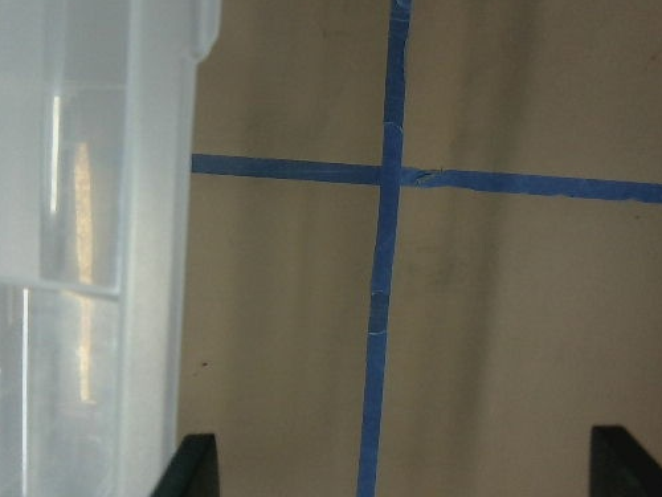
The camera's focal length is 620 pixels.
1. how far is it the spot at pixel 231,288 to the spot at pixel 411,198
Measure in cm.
10.6
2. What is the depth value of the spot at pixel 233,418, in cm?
34.7
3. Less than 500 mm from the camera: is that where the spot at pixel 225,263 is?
yes
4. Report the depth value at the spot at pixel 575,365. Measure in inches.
12.8
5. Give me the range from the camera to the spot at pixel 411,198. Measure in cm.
31.2
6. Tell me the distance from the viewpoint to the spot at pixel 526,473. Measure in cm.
34.2
